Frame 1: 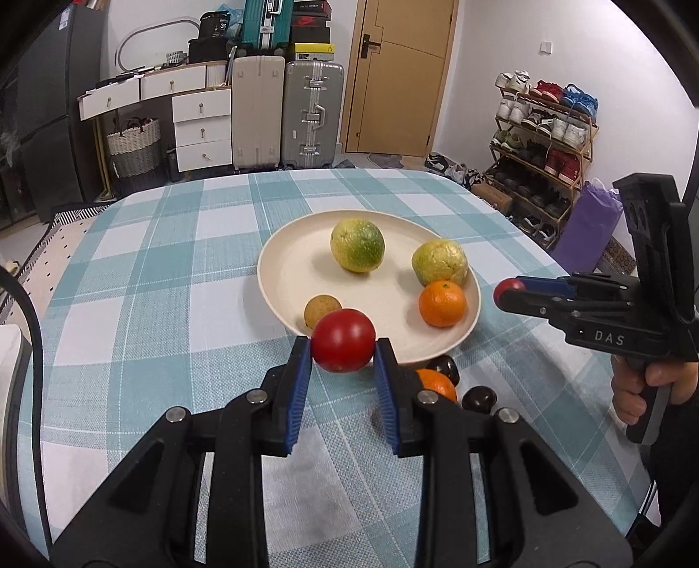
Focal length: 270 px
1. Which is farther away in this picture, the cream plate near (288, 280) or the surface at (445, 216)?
The surface at (445, 216)
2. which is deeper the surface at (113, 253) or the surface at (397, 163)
The surface at (397, 163)
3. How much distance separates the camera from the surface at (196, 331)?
18.5 centimetres
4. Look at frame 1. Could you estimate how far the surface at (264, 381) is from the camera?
9.1 centimetres
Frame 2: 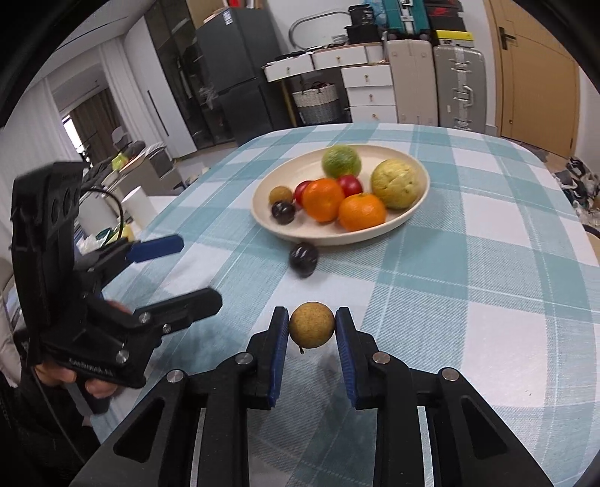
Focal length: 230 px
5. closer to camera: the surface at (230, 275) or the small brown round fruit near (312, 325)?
The small brown round fruit near (312, 325)
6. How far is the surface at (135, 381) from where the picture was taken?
7.2 centimetres
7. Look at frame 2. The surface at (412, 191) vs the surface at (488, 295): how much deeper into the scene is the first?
4.8 centimetres
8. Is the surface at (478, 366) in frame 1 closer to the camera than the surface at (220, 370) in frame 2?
No
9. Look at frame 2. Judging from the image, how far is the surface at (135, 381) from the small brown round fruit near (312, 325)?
9.4 centimetres
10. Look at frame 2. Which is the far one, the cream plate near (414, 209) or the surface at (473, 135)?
The surface at (473, 135)
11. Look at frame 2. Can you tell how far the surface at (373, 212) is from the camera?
17.8 centimetres
